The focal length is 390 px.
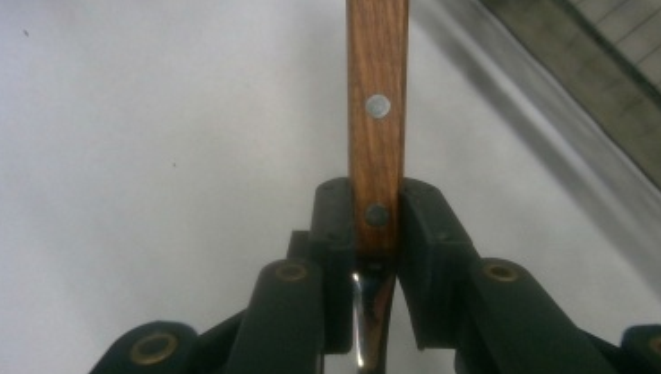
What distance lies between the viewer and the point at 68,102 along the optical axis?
16.2cm

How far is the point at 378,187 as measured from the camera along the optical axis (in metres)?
0.080

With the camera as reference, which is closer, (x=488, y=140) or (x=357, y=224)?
(x=357, y=224)

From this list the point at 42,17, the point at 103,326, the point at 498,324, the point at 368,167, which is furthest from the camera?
the point at 42,17

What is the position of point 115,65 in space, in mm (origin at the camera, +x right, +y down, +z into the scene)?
(-89, -50, 162)

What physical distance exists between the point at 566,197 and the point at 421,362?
7.7 centimetres

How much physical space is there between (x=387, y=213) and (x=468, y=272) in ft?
0.067

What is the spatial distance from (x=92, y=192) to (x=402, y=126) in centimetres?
13.4

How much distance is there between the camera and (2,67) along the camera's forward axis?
6.58 inches

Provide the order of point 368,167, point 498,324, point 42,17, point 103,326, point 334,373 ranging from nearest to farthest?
1. point 498,324
2. point 368,167
3. point 334,373
4. point 103,326
5. point 42,17

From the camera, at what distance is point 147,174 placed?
0.505 ft

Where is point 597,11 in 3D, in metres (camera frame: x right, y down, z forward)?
(0.100, -0.066, 0.142)

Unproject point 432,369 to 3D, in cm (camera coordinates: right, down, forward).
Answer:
(3.5, 6.3, 13.4)

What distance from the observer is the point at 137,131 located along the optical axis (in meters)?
0.157

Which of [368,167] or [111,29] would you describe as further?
[111,29]

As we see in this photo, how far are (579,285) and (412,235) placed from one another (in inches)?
3.61

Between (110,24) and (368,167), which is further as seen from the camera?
(110,24)

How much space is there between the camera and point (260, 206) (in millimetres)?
147

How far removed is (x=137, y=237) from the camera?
0.151m

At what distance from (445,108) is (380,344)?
9.2cm

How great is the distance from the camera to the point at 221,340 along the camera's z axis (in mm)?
64

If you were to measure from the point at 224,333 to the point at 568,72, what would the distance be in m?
0.134

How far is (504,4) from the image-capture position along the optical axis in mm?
135
